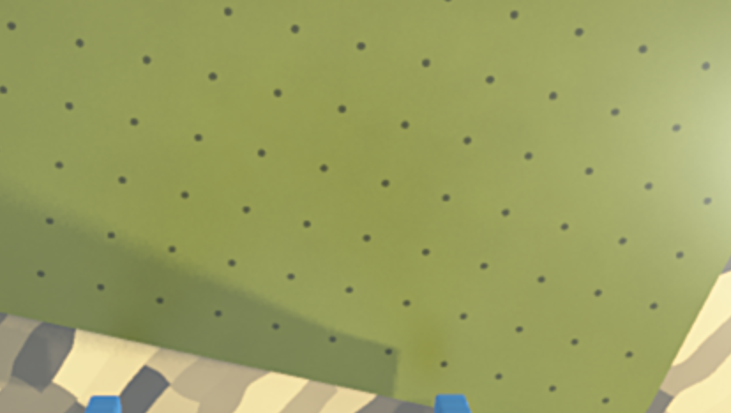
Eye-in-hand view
greater camera distance (the spot at column 101, row 50, the spot at column 712, row 367) = the spot at column 712, row 367
the spot at column 25, row 258 to the spot at column 304, row 302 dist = 6.5 cm
the spot at column 304, row 302 depth from viewpoint = 17.5 cm
